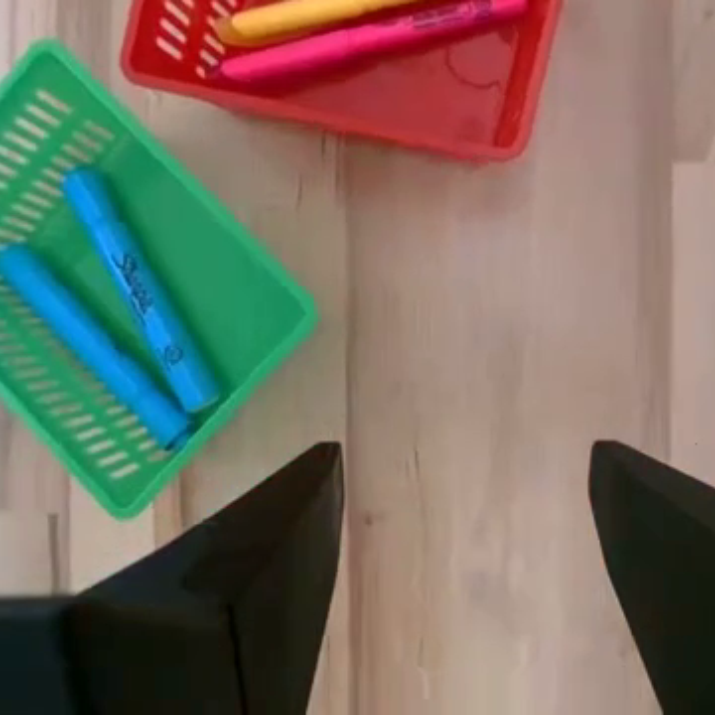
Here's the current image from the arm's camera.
Prompt: Suppose the image is a map with north at the top. Is the blue marker seen at (185, 370) north of the pink marker seen at (304, 56)?
Response: No

Prompt: Starting a slow upward pan at the bottom of the picture, which would a viewer see before the other: the pink marker seen at (304, 56) or the blue marker seen at (185, 370)?
Response: The blue marker

Prompt: Moving a pointer rightward across the image, is the pink marker seen at (304, 56) reached after the blue marker seen at (185, 370)?
Response: Yes

Prompt: Is it accurate to tell a viewer of this photo that the pink marker seen at (304, 56) sits on the right side of the blue marker seen at (185, 370)?
Response: Yes

Prompt: Starting at the middle of the photo, does the path to the green basket seen at (48, 128) head towards or away from the right border?
Response: Away from

Prompt: If I poke the green basket seen at (48, 128) on its right side, will it slide toward the centre of the photo?
Response: No

